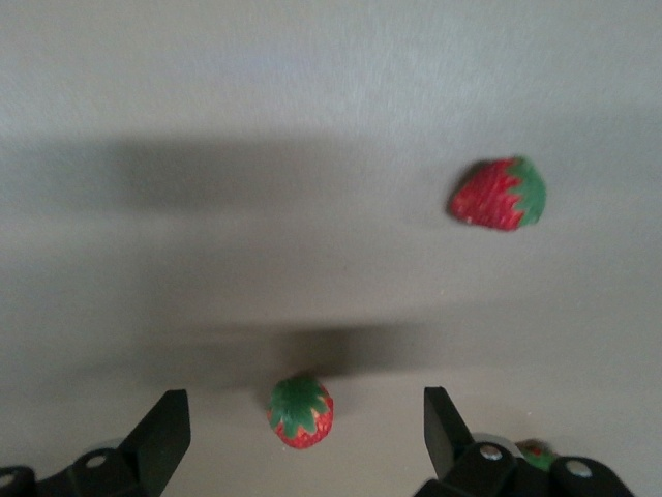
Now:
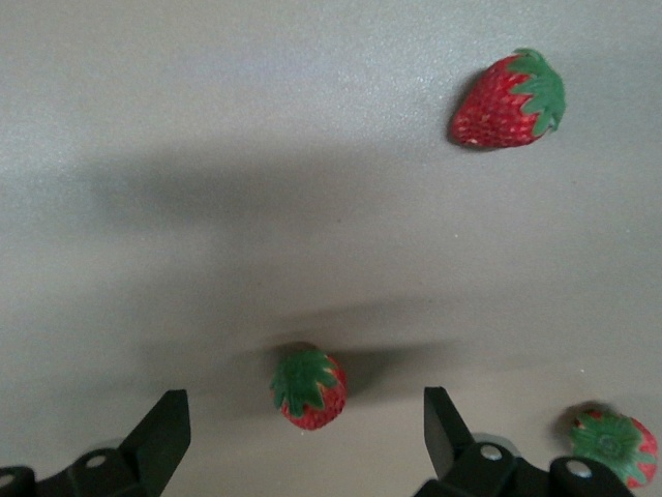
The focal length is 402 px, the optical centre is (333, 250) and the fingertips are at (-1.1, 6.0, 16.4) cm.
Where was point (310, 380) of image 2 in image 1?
[304, 405]
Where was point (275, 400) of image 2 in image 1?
[271, 419]
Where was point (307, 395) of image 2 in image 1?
[301, 418]
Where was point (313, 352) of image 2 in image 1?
[309, 381]
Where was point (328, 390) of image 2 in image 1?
[319, 416]
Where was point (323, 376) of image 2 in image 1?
[316, 403]
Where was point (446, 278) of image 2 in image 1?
[428, 325]
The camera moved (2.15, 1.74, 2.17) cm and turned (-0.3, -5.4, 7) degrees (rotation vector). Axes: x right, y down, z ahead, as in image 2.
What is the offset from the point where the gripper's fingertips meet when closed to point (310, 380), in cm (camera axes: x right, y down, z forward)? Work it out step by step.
Same point in image 1: (304, 405)
Lens distortion: small
Corrected for the turn = (304, 405) rotated by (0.3, 5.4, -7) degrees = (361, 403)
Shift in x = 361 - 310 = 51 px
Pixels from centre = 361 - 333 = 28 px
Depth = (focal length * move right - pixels from centre * move ahead) / shift = (402 * 2.15 - 28 * 2.17) / 51 = (864.3 - 60.76) / 51 = 803.54 / 51 = 15.8 cm
Right of the camera = (x - centre x) * depth / focal length = (310 - 333) * 15.8 / 402 = -0.9 cm
Down from the camera = (y - centre y) * depth / focal length = (380 - 250) * 15.8 / 402 = 5.1 cm
From the fingertips = (right, down, depth) - fingertips = (-0.9, 5.1, 15.8) - (-1.1, 6.0, 16.4) = (0.2, -0.9, -0.6) cm
Would the fingertips close on that exact spot? yes
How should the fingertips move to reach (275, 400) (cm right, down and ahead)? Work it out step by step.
Same point in image 1: (271, 419)
Lens distortion: small
Corrected for the turn = (271, 419) rotated by (0.3, 5.4, -7) degrees = (330, 419)
Shift in x = 330 - 275 = 55 px
Pixels from centre = 330 - 333 = -3 px
Depth = (focal length * move right - pixels from centre * move ahead) / shift = (402 * 2.15 - (-3) * 2.17) / 55 = (864.3 - (-6.51)) / 55 = 870.81 / 55 = 15.8 cm
Right of the camera = (x - centre x) * depth / focal length = (275 - 333) * 15.8 / 402 = -2.3 cm
Down from the camera = (y - centre y) * depth / focal length = (400 - 250) * 15.8 / 402 = 5.9 cm
From the fingertips = (right, down, depth) - fingertips = (-2.3, 5.9, 15.8) - (-1.1, 6.0, 16.4) = (-1.2, -0.1, -0.6) cm
Would the fingertips close on that exact spot? yes
